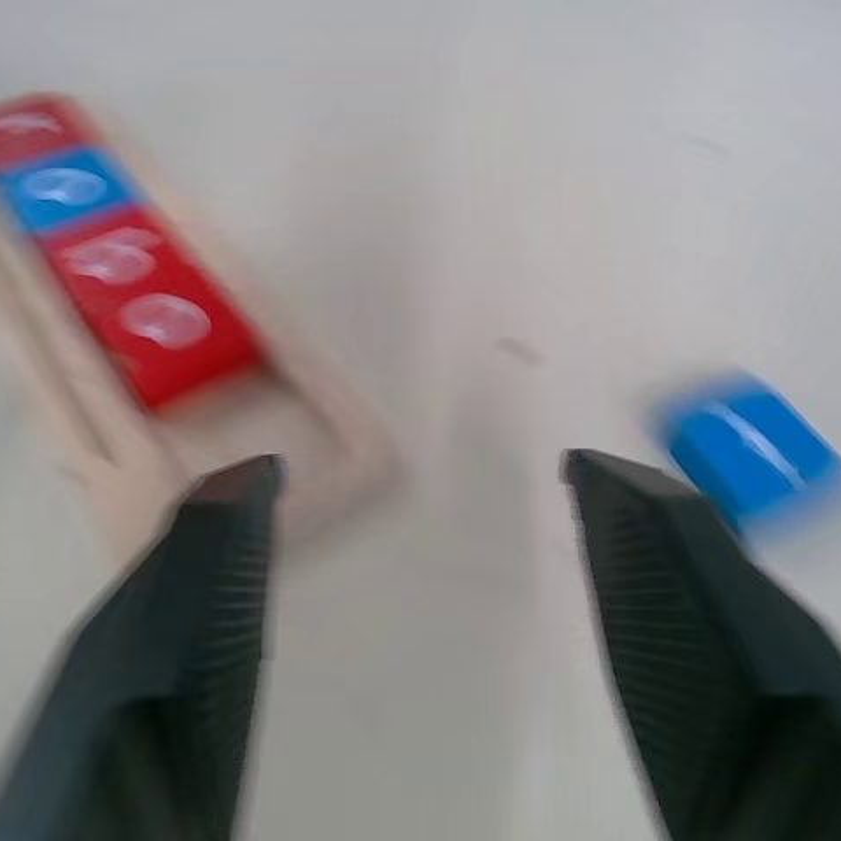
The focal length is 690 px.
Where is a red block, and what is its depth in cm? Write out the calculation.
Pixel: (174, 333)
Edges: (98, 336), (199, 267)
Size in the image = √((199 − 98)² + (336 − 267)²) = 122 px
Real size ≈ 2.9 cm
Distance from the camera = focal length × real size ÷ size in the image = 690 × 2.9 ÷ 122 = 16.4 cm
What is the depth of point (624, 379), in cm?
16.8
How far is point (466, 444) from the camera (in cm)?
15.6
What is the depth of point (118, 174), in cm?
18.7
